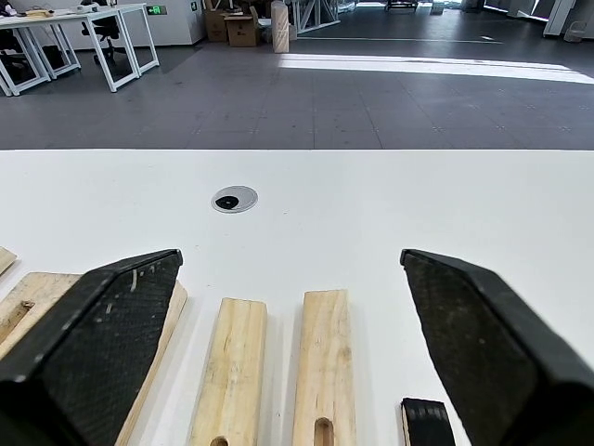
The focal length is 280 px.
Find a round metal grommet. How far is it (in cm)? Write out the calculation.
Location: (234, 199)
Opposite edges: (212, 199), (257, 199)
Apparent size = 257 − 212 = 45 px
True size ≈ 5.8 cm
Distance = focal length × true size ÷ apparent size = 280 × 5.8 ÷ 45 = 36.1 cm
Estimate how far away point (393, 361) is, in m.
0.207
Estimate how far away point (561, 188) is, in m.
0.351
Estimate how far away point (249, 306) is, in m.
0.219
